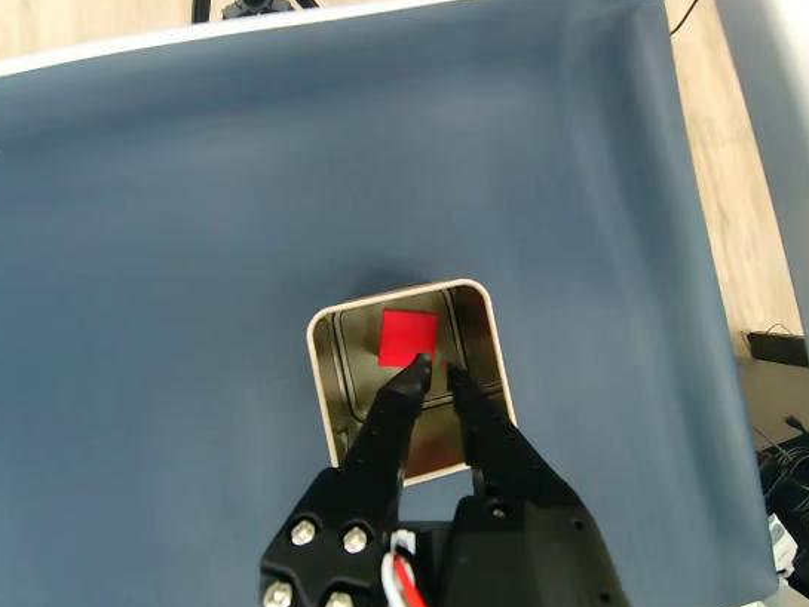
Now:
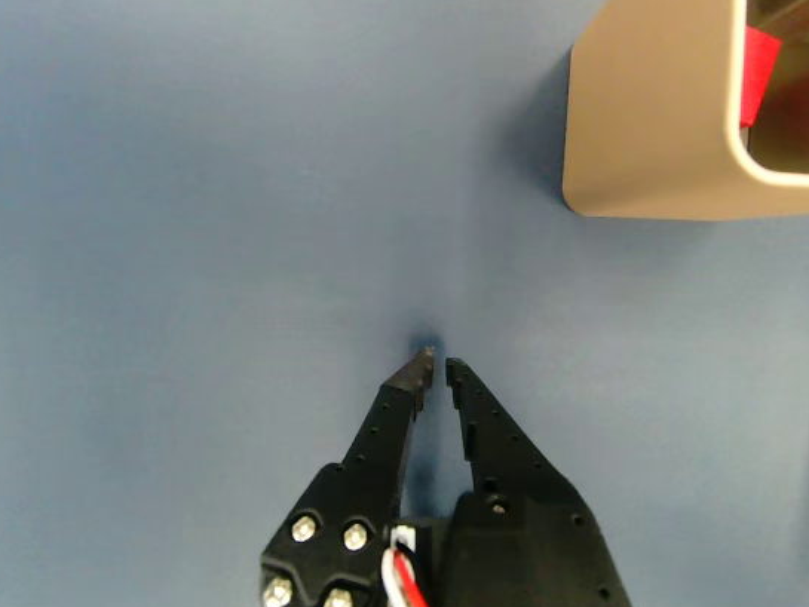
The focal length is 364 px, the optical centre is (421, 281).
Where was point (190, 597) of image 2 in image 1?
out of view
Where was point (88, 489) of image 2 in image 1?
out of view
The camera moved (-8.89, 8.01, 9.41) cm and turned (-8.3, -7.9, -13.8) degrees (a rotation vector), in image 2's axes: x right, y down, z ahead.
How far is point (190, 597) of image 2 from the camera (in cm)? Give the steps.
Same point in image 1: out of view, so can't triangulate
Depth by eye ≈ 16.1 cm
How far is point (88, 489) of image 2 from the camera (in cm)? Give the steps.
Same point in image 1: out of view, so can't triangulate
Depth by eye ≈ 15.8 cm
